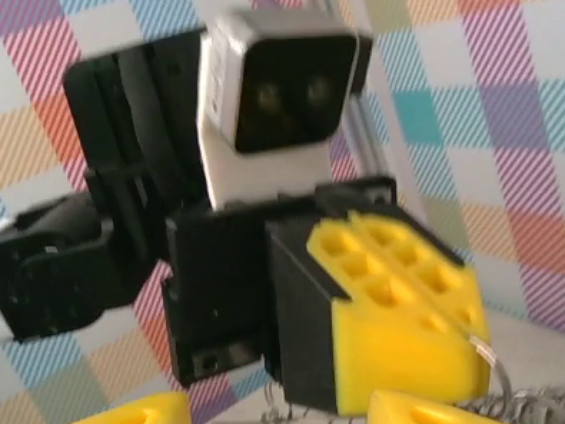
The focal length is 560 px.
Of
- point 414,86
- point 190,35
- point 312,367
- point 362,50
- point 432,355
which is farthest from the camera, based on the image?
point 414,86

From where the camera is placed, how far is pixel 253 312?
0.198 metres

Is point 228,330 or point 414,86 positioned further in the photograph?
point 414,86

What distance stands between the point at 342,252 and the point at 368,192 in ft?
0.196

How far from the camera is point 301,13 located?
17.9 centimetres

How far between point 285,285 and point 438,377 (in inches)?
2.03

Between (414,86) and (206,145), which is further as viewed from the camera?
(414,86)

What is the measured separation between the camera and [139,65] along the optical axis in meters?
0.231

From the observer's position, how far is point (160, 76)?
236 millimetres

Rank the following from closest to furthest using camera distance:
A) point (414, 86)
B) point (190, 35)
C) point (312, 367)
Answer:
point (312, 367)
point (190, 35)
point (414, 86)

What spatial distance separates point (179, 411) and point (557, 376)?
0.719m

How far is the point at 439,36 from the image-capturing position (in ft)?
2.408

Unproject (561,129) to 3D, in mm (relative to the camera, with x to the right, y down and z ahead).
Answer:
(317, -94, 643)

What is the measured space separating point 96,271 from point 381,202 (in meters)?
0.139

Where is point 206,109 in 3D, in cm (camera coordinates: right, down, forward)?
(-2.6, -3.4, 18.8)

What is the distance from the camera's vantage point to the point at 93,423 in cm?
7.9

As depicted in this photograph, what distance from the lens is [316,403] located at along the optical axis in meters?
0.166

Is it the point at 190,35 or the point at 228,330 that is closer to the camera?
the point at 228,330

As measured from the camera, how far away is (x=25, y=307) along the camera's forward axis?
0.893 feet

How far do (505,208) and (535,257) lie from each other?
76 mm

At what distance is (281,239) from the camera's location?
0.172 meters

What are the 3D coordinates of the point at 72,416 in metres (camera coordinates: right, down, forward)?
(-0.303, 0.294, 0.801)

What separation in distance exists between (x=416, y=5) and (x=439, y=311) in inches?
26.85
